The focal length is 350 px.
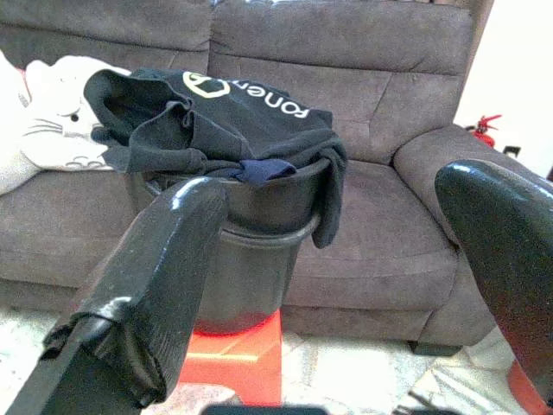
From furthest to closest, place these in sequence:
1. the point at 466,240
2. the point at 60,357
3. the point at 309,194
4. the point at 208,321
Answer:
the point at 208,321 > the point at 309,194 > the point at 466,240 > the point at 60,357

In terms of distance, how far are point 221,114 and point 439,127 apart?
97.8cm

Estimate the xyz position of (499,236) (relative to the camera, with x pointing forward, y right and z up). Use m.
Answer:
(0.079, 0.050, -0.008)

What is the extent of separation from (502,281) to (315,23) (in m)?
1.218

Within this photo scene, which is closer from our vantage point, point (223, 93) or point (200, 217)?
point (200, 217)

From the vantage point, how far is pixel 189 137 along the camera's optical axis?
0.370m

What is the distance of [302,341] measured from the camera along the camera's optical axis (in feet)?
3.461

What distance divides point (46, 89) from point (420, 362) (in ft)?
4.257

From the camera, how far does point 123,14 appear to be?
109.7cm

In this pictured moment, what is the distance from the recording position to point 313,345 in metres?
1.046

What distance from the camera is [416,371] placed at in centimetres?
101.1

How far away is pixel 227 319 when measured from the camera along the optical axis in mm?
529

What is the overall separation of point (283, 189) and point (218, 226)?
0.962ft

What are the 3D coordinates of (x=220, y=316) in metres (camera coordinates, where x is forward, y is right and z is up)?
(0.525, -0.084, -0.169)

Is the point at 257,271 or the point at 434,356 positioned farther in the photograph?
the point at 434,356

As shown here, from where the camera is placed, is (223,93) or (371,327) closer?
(223,93)

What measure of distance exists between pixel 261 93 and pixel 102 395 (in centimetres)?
49.0

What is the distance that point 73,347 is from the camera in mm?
63

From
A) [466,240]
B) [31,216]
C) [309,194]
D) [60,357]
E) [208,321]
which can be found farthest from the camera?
[31,216]

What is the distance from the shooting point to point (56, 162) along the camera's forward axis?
2.803 feet

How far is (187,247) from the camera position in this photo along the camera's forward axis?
7.2 cm

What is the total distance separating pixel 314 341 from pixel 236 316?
23.88 inches

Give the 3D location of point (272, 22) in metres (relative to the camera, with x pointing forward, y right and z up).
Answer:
(1.142, -0.014, 0.588)
